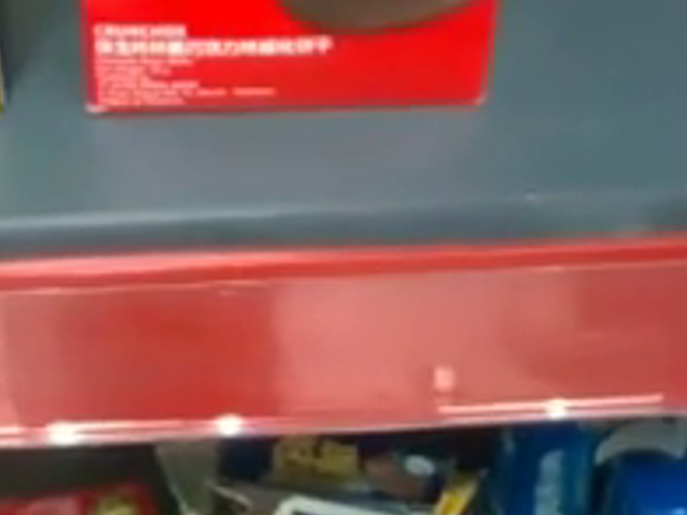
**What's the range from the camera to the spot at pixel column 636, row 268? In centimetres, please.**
about 27.1 cm

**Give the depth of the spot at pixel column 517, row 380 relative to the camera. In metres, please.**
about 0.276 m

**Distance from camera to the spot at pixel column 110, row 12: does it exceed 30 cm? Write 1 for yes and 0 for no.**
0

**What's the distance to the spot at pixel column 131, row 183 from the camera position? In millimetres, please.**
about 258 mm

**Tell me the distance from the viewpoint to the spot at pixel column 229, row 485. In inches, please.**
about 20.8 in

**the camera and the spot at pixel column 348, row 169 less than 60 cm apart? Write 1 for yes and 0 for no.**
1

